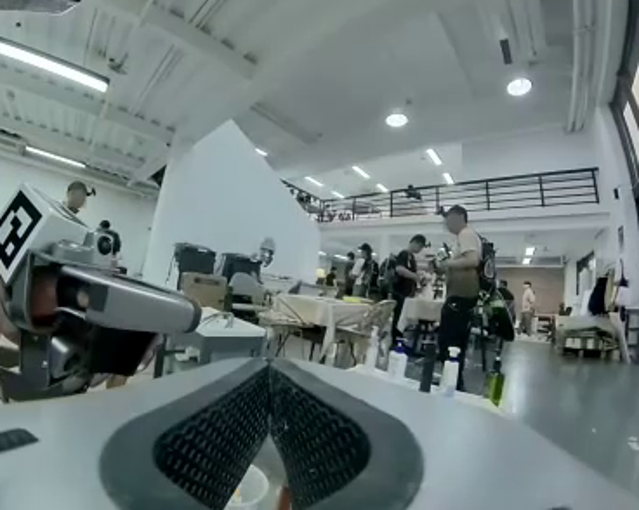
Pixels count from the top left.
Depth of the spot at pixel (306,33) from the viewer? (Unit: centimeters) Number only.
145.3
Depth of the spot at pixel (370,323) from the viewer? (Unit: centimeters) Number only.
200.3
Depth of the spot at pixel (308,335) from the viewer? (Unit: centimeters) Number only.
221.0
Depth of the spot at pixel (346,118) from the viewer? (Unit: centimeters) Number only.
705.0
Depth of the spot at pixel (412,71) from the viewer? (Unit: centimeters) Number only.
507.3
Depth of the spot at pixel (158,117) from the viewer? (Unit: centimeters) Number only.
270.3
